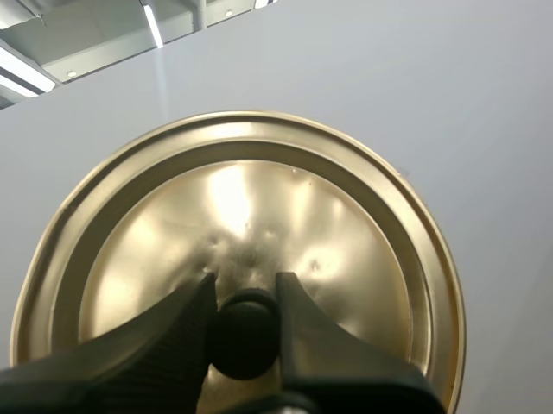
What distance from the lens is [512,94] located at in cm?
39.3

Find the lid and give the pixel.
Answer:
(259, 215)

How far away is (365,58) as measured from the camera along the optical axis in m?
0.37

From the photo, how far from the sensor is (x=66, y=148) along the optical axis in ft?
1.09

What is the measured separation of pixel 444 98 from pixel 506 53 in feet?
0.32

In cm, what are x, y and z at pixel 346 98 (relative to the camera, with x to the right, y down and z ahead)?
(7.2, -11.4, 37.1)

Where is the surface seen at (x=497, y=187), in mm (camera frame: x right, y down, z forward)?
(254, -17, 392)

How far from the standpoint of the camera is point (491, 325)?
15.97 inches

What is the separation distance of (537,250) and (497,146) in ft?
0.46

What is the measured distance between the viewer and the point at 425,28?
38.4 centimetres

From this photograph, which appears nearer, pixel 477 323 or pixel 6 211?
pixel 6 211

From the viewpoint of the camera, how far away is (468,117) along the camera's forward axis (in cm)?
38.7

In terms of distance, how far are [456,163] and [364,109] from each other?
125 mm

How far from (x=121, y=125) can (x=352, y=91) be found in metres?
0.25

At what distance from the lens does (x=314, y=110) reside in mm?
367

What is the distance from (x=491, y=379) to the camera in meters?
0.42
